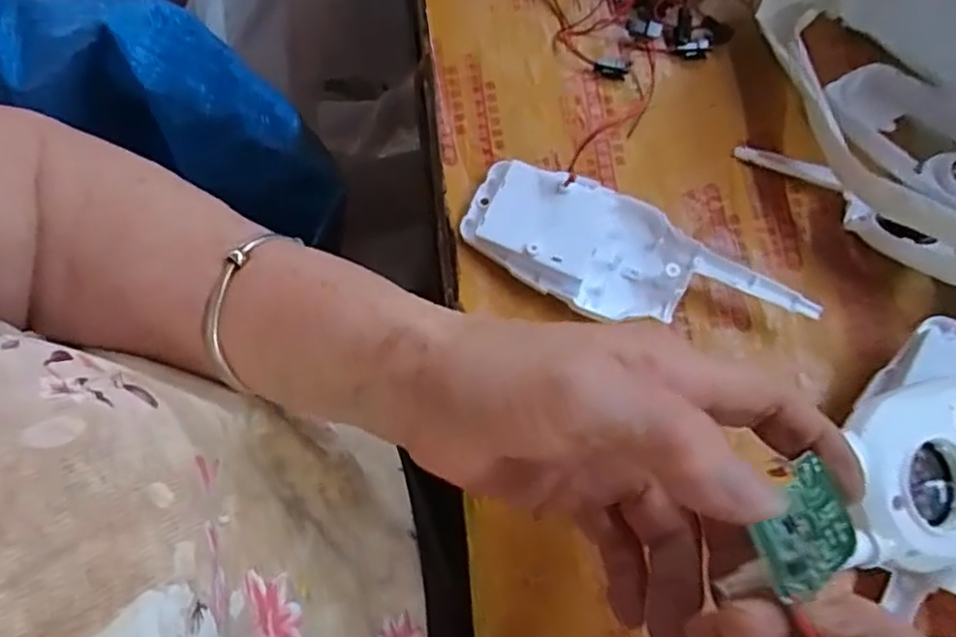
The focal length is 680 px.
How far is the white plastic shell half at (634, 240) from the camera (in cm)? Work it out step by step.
Opposite edges: (496, 162), (815, 321)
True size ≈ 17.4 cm
Size in the image = sqrt((815 - 496)^2 + (321 - 162)^2) = 356 px
Depth = focal length * true size / size in the image = 680 * 17.4 / 356 = 33.2 cm
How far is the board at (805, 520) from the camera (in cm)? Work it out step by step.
Opposite edges: (791, 464), (843, 570)
True size ≈ 3.4 cm
Size in the image = sqrt((843 - 791)^2 + (570 - 464)^2) = 118 px
Depth = focal length * true size / size in the image = 680 * 3.4 / 118 = 19.6 cm
